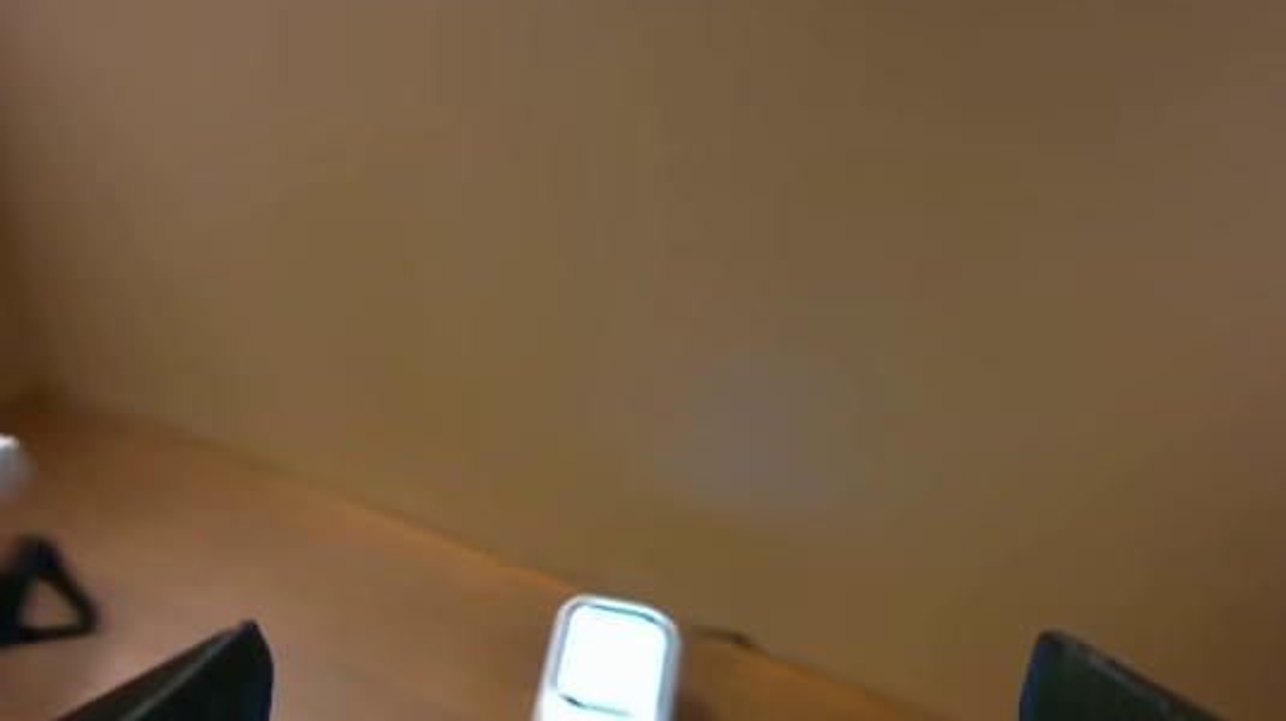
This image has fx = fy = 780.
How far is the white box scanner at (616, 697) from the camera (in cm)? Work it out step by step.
Actual size ≈ 9.7 cm
Edges: (541, 685), (672, 707)
Apparent size = √((672 - 541)² + (707 - 685)²) = 133 px
Depth = focal length × actual size / apparent size = 780 × 9.7 / 133 = 56.9 cm
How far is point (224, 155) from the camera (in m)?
0.641
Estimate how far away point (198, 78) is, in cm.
61.3
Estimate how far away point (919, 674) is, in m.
0.651
